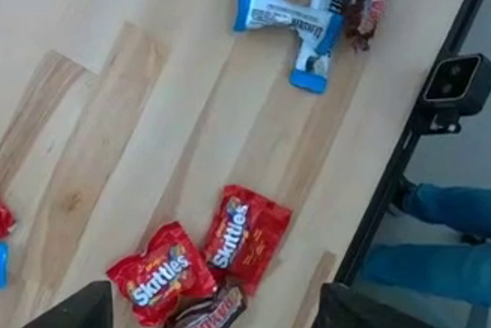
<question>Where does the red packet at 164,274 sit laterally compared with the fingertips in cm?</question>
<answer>Left: 1.9cm</answer>
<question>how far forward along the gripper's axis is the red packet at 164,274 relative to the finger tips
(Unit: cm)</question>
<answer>24.8cm</answer>
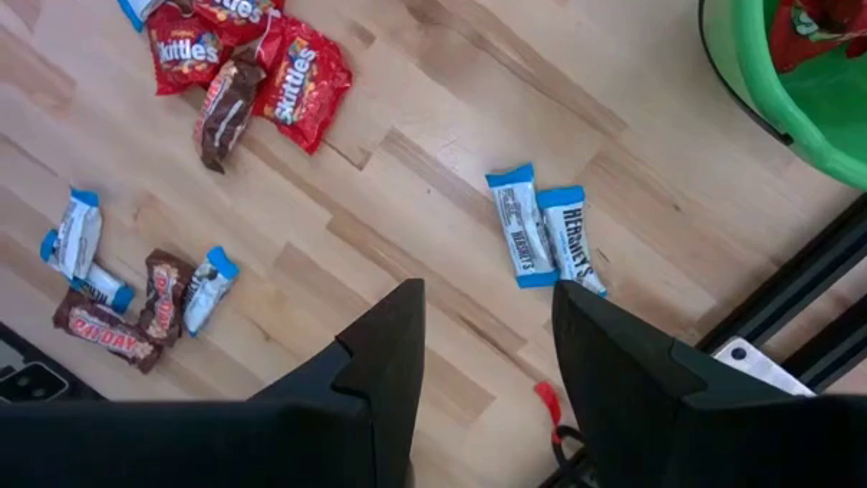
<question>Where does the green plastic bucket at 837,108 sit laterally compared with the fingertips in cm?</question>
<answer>Right: 21.3cm</answer>
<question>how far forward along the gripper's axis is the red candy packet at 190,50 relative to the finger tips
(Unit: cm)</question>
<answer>25.9cm</answer>
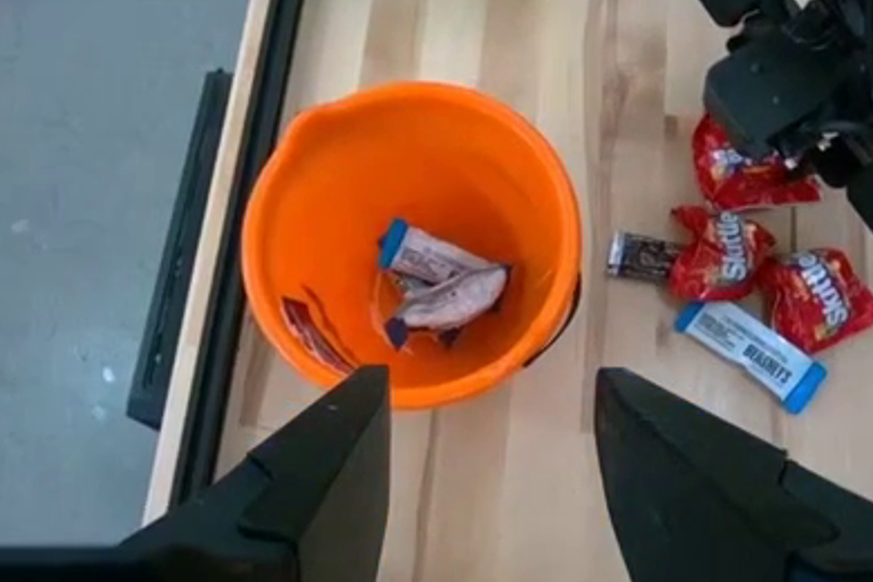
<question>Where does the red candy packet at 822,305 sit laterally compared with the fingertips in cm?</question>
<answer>Right: 22.8cm</answer>
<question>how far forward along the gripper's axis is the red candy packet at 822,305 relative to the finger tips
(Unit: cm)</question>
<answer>30.9cm</answer>
